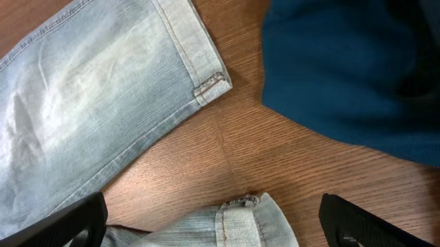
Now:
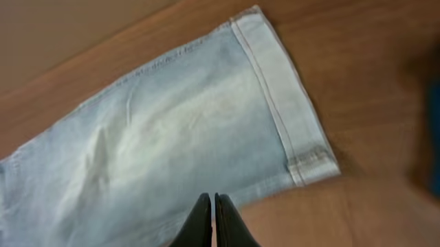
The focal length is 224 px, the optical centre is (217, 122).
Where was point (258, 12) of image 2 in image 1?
out of view
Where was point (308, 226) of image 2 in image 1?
[216, 137]
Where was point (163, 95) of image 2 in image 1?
[75, 49]
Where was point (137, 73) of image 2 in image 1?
[41, 31]
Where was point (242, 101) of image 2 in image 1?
[151, 43]
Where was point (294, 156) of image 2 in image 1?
[199, 84]
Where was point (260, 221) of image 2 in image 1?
[180, 143]
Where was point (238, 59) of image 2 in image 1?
[141, 2]
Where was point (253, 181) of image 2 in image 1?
[170, 112]
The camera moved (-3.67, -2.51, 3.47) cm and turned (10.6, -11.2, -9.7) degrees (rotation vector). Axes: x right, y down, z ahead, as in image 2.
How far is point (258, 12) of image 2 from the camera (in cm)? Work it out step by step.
Same point in image 1: out of view, so can't triangulate
Depth ≈ 25.5 cm
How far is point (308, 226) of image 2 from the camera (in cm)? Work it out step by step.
Same point in image 1: (216, 137)
Lens distortion: small
With the camera's turn undone = (216, 137) rotated by (-10.6, 11.2, 9.7) degrees = (255, 184)
Disparity in x = 255 - 308 = -53 px
Pixels from centre = 255 - 217 = 38 px
Depth = (focal length * move right - pixels from centre * move ahead) / disparity = (224 * (-3.67) - 38 * 3.47) / (-53) = (-822.08 - 131.86) / (-53) = -953.94 / (-53) = 18.0 cm
